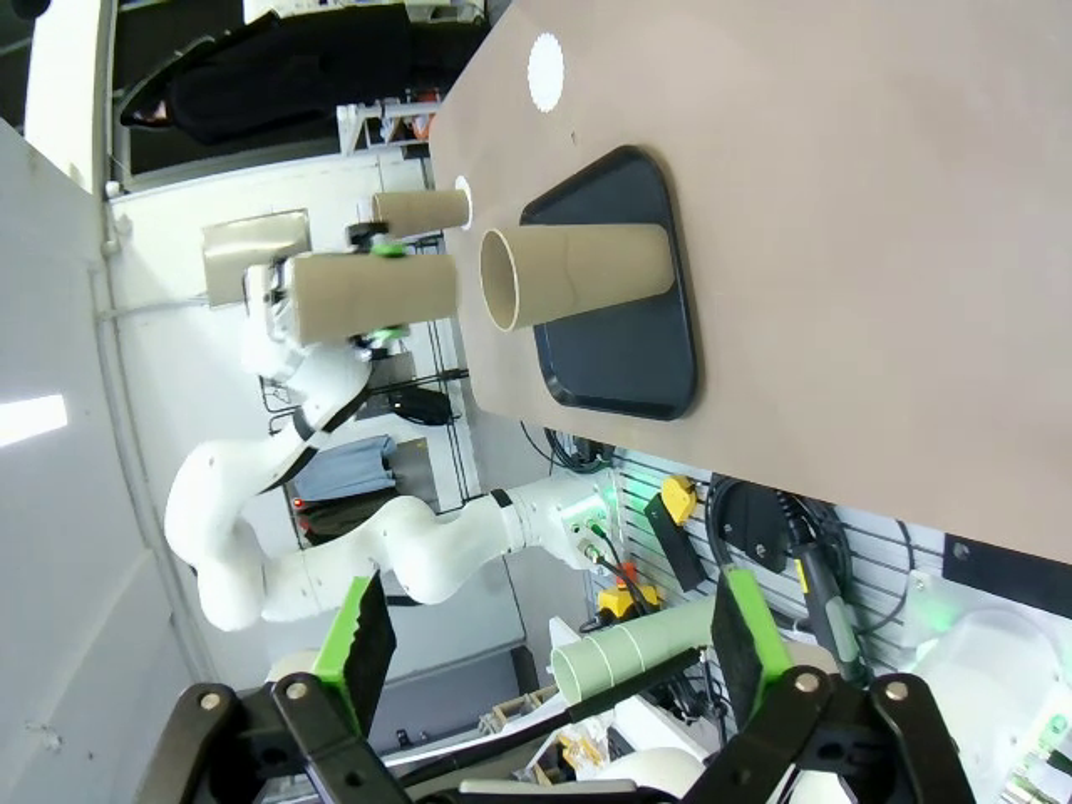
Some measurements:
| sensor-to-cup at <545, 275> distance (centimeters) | 45.8 |
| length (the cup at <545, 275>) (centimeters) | 16.8 |
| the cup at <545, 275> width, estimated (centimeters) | 7.0 |
